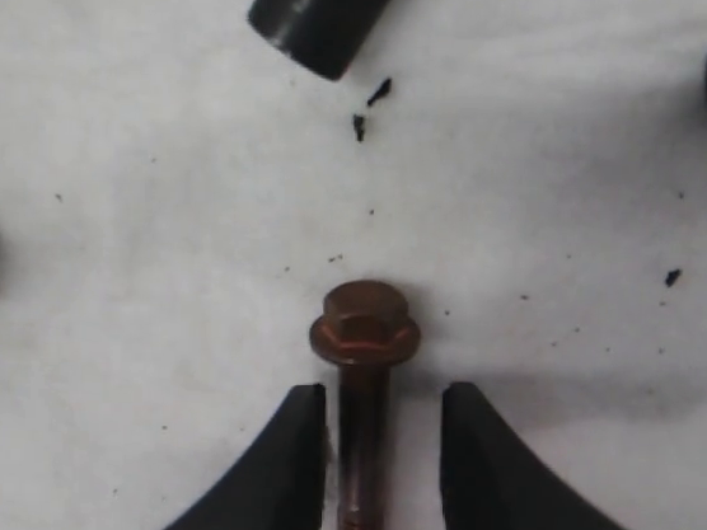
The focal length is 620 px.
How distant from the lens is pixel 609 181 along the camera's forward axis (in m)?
0.112

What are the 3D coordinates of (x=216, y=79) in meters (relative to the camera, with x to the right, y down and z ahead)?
(-0.025, -0.035, 0.116)

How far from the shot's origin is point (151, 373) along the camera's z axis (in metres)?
0.137

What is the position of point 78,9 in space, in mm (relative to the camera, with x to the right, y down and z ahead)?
(-50, -47, 116)

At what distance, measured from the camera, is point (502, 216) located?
116mm

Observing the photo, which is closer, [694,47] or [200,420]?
[694,47]

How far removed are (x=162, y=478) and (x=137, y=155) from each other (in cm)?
7.2

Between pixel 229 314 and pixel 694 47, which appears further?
pixel 229 314

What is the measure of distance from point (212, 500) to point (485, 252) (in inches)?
2.63

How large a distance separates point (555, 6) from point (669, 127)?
2.9 centimetres

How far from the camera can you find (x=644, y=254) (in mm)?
115

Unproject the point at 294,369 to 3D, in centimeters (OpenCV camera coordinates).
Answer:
(-1.2, 2.2, 13.2)

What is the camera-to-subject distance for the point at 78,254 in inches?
5.16

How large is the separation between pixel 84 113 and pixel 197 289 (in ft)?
0.131

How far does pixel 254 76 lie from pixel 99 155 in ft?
0.115

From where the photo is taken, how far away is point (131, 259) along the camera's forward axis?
0.130 m

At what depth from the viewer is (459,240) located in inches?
4.68

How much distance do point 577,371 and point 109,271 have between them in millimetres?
97

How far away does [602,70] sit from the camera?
10.6 cm

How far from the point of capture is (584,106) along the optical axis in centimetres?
10.9

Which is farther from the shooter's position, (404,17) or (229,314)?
(229,314)
